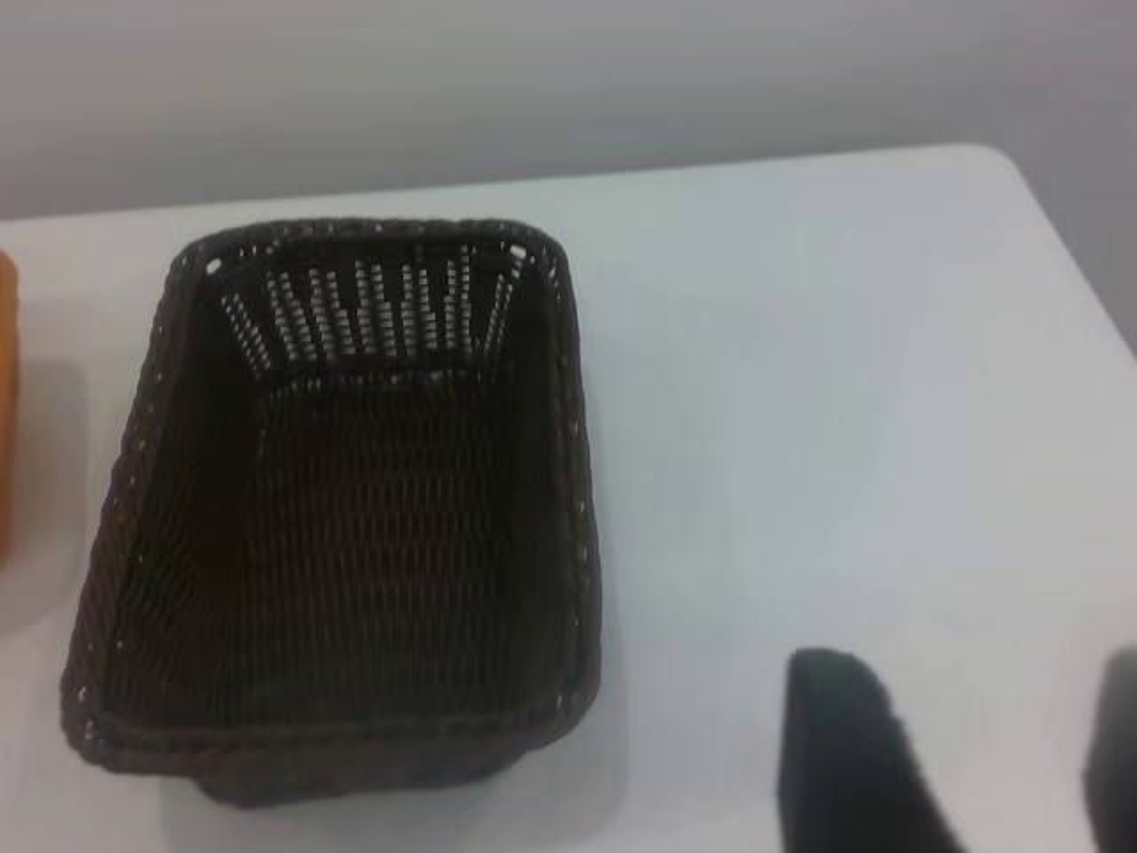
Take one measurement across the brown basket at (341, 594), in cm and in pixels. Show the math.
Physical span ≈ 20.0 cm
Edge pixels: (103, 512), (592, 512)
Span in pixels = 592 - 103 = 489 px
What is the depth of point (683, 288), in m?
0.688
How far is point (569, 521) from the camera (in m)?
0.447
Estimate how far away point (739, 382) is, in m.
0.632
